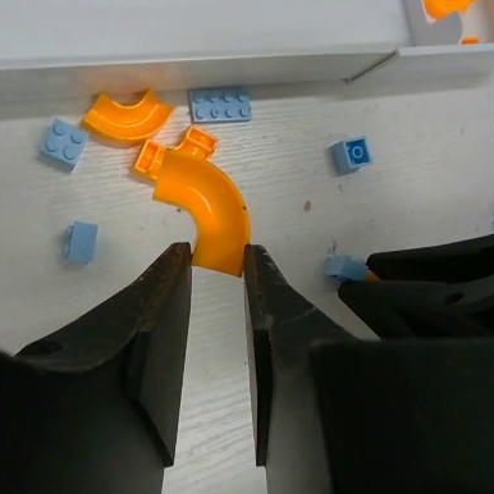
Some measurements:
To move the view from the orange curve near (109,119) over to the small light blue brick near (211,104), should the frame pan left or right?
right
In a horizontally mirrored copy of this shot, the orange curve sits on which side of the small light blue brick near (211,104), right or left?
right
